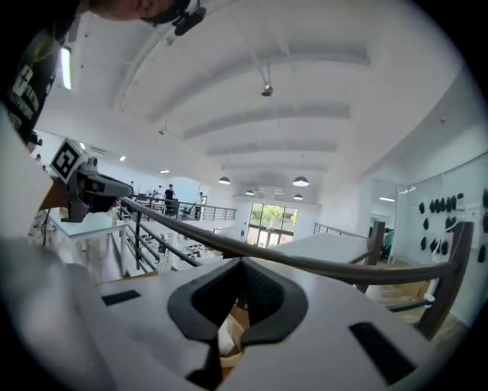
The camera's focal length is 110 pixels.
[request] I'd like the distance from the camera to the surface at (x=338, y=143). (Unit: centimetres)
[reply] 301.0
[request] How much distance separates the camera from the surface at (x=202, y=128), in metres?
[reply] 3.600
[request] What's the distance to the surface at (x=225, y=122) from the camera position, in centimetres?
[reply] 324.8
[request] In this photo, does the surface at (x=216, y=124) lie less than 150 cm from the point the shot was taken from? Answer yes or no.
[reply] no
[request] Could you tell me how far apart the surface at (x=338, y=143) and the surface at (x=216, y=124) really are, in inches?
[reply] 163.6
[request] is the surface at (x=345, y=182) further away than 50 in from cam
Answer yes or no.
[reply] yes
